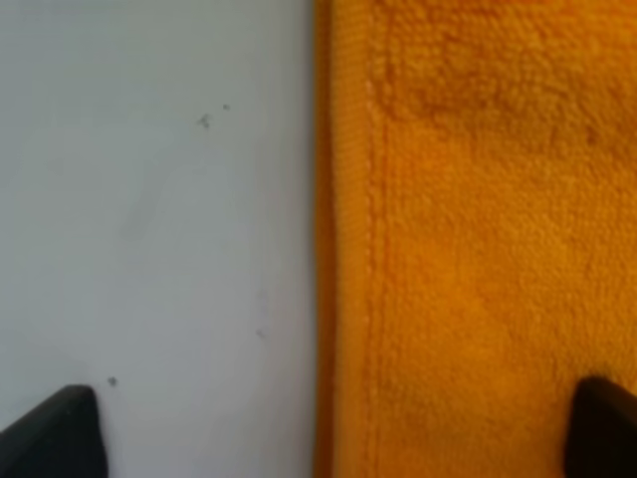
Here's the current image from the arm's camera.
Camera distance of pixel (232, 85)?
Pixel (232, 85) sits 9.6 centimeters from the camera.
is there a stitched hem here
Yes.
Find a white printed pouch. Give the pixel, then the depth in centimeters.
I'd need a view that shows the white printed pouch, and this one doesn't.
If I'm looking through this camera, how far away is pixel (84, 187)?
Pixel (84, 187) lies at roughly 10.3 centimeters from the camera.
